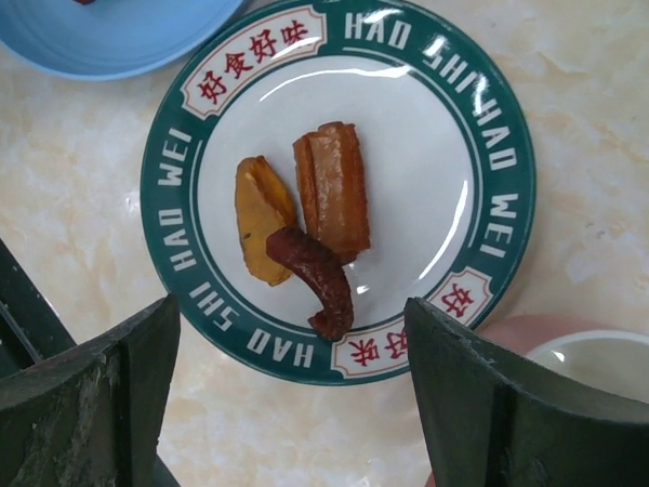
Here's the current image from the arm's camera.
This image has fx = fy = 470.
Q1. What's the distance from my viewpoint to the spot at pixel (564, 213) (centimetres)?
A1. 25

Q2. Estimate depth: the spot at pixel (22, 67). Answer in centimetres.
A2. 28

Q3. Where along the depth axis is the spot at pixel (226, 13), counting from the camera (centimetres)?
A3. 24

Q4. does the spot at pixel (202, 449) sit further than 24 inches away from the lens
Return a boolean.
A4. False

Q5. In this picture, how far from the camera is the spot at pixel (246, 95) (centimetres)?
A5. 26

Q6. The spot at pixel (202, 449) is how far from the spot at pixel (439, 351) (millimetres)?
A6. 200

